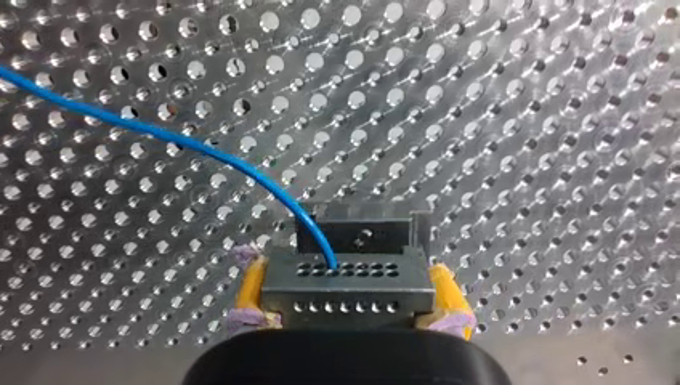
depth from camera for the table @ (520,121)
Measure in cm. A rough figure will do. 25 centimeters, roughly.
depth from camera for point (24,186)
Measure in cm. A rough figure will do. 28 centimeters, roughly.
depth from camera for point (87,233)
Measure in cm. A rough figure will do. 29 centimeters, roughly.
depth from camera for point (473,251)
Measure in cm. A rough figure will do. 28 centimeters, roughly.
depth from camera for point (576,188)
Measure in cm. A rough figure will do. 27 centimeters, roughly.
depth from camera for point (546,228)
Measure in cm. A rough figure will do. 28 centimeters, roughly.
